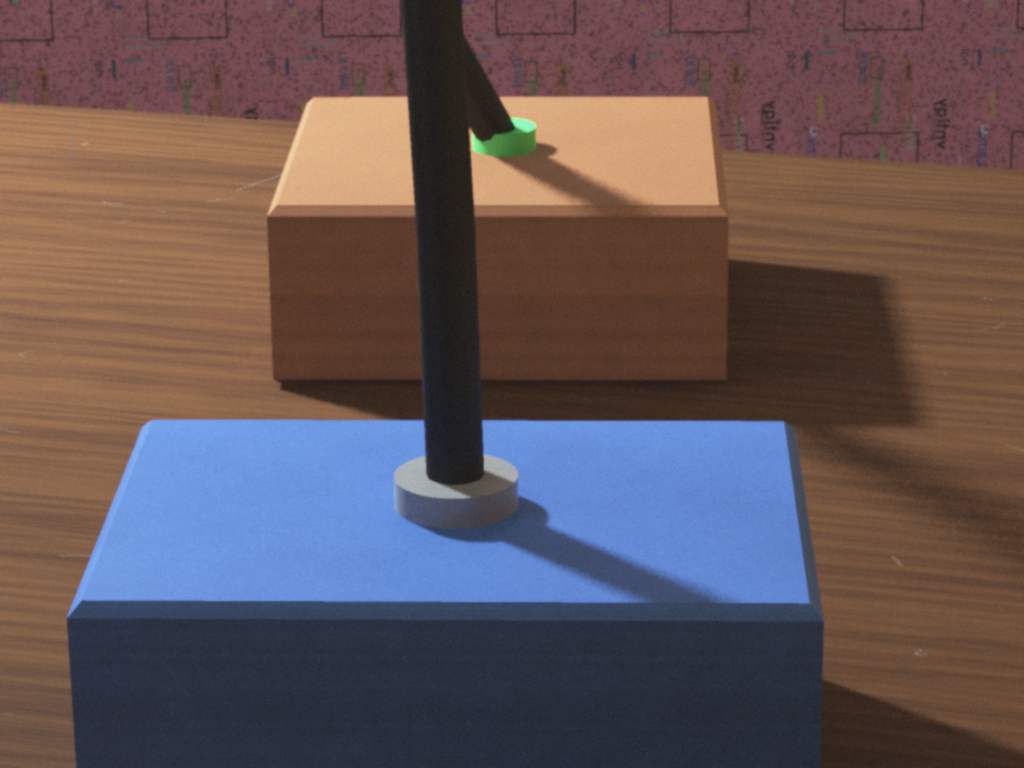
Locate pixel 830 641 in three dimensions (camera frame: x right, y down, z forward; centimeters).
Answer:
(5.6, 4.5, 55.3)

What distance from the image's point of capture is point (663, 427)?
0.52m

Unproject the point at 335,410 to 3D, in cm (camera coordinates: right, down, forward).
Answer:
(-3.7, 0.6, 66.4)

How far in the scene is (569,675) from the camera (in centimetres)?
45.9

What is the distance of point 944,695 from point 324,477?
0.11 metres

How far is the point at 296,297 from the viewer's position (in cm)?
67.0

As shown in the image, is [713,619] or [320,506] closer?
[713,619]

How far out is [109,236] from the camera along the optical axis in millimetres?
781

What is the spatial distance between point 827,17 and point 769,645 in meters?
3.13

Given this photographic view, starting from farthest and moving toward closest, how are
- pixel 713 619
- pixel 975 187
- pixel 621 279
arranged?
1. pixel 975 187
2. pixel 621 279
3. pixel 713 619

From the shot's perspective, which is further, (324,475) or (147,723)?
(324,475)

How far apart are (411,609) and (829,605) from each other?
132 mm

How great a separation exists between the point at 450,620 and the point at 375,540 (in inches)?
1.10

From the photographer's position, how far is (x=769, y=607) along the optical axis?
45.6 centimetres

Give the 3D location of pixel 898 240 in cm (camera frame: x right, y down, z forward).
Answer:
(9.5, -3.5, 77.2)

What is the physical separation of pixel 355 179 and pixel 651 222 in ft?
0.22

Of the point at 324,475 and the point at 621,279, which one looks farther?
the point at 621,279

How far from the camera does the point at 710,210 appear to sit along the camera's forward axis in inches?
26.06

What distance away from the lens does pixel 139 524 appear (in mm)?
486

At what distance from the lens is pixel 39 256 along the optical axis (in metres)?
0.77

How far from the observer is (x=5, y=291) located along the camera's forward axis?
741 mm

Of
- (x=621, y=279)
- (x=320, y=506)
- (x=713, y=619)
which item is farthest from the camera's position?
(x=621, y=279)

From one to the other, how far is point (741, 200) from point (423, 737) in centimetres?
36.3
